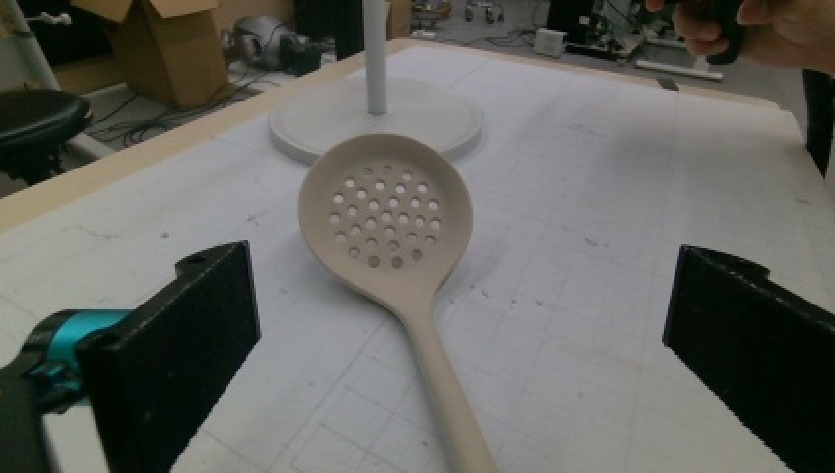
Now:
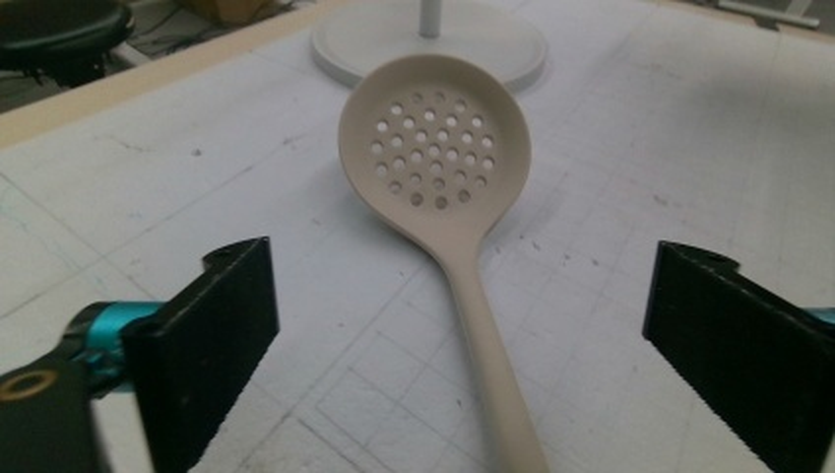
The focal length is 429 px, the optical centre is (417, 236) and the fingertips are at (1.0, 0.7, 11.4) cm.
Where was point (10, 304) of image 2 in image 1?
out of view
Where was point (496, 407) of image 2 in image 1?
[459, 444]
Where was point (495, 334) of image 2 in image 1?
[453, 377]
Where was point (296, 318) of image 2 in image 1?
[268, 382]
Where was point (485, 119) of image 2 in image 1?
[430, 185]
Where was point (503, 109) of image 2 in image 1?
[444, 175]
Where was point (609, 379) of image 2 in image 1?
[558, 407]
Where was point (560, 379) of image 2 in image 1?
[515, 412]
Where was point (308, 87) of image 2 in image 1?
[268, 167]
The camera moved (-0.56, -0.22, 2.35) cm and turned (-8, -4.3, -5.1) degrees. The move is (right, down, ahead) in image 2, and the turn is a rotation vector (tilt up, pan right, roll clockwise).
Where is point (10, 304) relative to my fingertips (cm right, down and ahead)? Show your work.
Match in image 1: out of view, so can't triangulate
Depth: about 18.4 cm
Right of the camera = (x - centre x) * depth / focal length = (10 - 417) * 18.4 / 429 = -17.5 cm
Down from the camera = (y - centre y) * depth / focal length = (304 - 236) * 18.4 / 429 = 2.9 cm
From the fingertips = (right, down, depth) - fingertips = (-17.5, 2.9, 18.4) - (1.0, 0.7, 11.4) = (-18.5, 2.2, 7.0) cm
Would closing now pinch that exact spot? no
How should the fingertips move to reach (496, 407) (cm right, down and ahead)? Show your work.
Match in image 1: (459, 444)
Lens distortion: small
Corrected for the turn = (459, 444) rotated by (8, 4.3, 5.1) degrees = (473, 380)
Shift in y = 380 - 407 = -27 px
Pixels from centre = 380 - 236 = 144 px
Depth = (focal length * move down - pixels from centre * move ahead) / shift = (429 * (-0.22) - 144 * 2.35) / (-27) = (-94.38 - 338.4) / (-27) = -432.78 / (-27) = 16.0 cm
Right of the camera = (x - centre x) * depth / focal length = (496 - 417) * 16.0 / 429 = 2.9 cm
Down from the camera = (y - centre y) * depth / focal length = (407 - 236) * 16.0 / 429 = 6.4 cm
From the fingertips = (right, down, depth) - fingertips = (2.9, 6.4, 16.0) - (1.0, 0.7, 11.4) = (1.9, 5.7, 4.6) cm
Would closing now pinch that exact spot? no
